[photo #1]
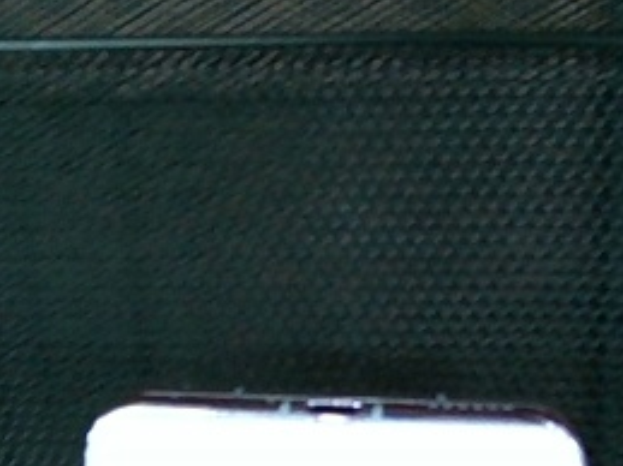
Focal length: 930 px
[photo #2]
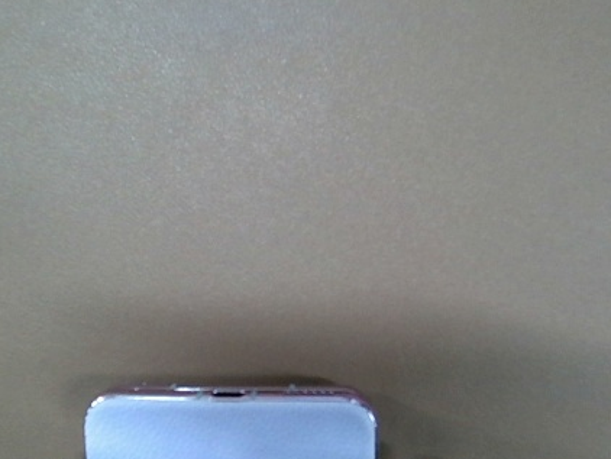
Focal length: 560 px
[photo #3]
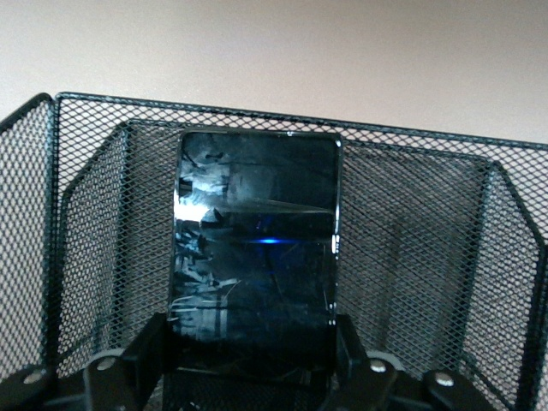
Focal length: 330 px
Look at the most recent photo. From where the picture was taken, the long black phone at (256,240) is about 141 millimetres away.
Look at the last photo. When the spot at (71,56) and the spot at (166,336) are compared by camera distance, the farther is the spot at (71,56).
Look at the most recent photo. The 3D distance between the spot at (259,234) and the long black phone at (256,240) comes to 3 millimetres.
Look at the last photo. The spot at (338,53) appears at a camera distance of 214 millimetres.
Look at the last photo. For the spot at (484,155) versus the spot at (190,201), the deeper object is the spot at (484,155).
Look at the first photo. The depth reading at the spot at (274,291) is 308 millimetres.
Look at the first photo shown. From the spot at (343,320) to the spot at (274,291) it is 24 millimetres.
